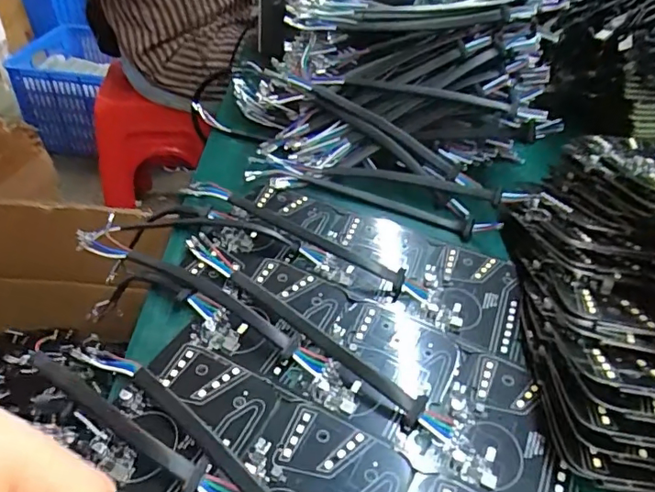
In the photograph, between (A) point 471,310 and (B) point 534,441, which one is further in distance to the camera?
(A) point 471,310

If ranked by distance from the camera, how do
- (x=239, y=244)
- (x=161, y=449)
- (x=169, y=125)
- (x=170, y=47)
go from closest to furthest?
(x=161, y=449), (x=239, y=244), (x=170, y=47), (x=169, y=125)

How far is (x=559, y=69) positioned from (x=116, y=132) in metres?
0.944

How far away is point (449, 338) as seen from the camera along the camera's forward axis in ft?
1.101

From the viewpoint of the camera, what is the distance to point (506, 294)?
1.225 feet

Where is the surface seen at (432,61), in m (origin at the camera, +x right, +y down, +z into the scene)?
(0.097, -0.170, 0.478)

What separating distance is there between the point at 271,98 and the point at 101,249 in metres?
0.221

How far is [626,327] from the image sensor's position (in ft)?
0.957

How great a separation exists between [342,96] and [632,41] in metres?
0.290

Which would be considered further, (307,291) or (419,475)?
(307,291)

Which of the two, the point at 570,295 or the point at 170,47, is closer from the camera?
the point at 570,295

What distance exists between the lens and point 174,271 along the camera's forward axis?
345 millimetres

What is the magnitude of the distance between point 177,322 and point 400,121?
0.263 meters

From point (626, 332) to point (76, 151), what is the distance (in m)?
1.651

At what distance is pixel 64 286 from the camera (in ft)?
2.852

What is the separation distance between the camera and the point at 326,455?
265mm

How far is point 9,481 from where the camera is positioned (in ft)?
0.545

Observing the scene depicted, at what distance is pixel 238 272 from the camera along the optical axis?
35.4 cm

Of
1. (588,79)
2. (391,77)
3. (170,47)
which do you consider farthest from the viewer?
(170,47)

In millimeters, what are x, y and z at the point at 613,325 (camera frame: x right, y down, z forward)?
(161, 45, 292)

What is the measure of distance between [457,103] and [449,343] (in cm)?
22.4

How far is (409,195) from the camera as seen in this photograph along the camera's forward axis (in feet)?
1.469

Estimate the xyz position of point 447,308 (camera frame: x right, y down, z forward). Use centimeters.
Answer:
(8.3, 4.4, 35.7)
